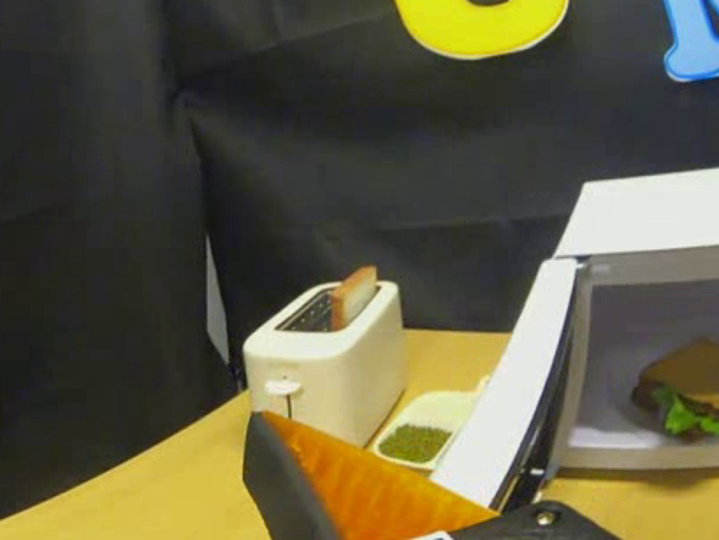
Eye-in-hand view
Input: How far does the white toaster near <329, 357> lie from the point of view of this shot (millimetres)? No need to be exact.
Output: 544
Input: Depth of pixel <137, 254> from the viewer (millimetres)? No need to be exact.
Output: 946
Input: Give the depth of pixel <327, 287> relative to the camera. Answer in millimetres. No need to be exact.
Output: 692
